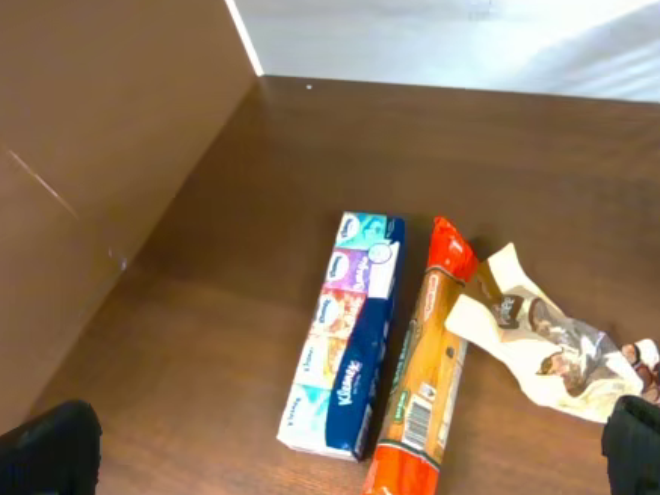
If the end effector should aim straight at the orange pasta packet located at column 404, row 471, what in-plane move is needed?
Answer: Right: 29 mm, then down: 272 mm
What forward advance puts the fingertips level with the beige snack packet located at column 568, row 364?
Answer: Approximately 295 mm
Approach-axis distance from fingertips to the orange pasta packet located at column 404, row 471, please.
Answer: Approximately 215 mm
Could you tell me how far to the left or right the beige snack packet located at column 568, row 364 is from the fingers?
Answer: Right: 186 mm
